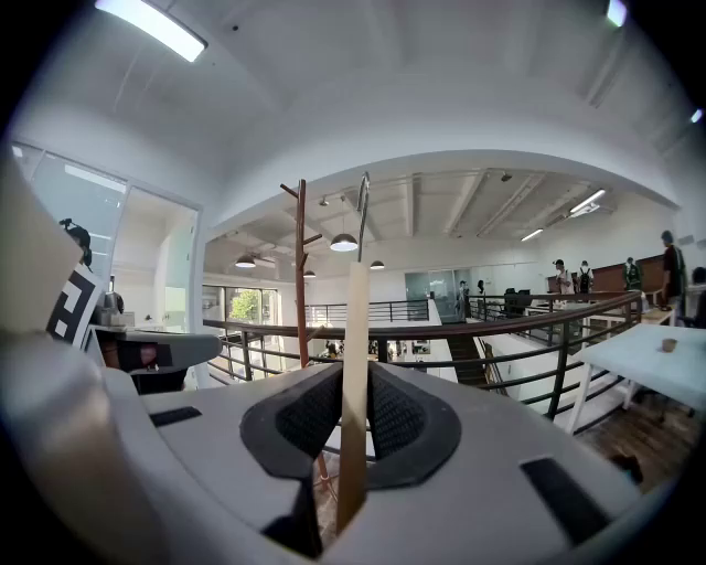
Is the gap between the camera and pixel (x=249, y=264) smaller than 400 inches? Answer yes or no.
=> yes
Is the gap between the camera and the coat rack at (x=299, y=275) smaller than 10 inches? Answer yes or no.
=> no
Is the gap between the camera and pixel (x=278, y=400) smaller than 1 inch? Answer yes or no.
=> no
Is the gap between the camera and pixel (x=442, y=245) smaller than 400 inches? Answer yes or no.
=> yes
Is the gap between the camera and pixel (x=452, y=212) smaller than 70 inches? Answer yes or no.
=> no
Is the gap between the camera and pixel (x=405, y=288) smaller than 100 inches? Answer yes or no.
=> no
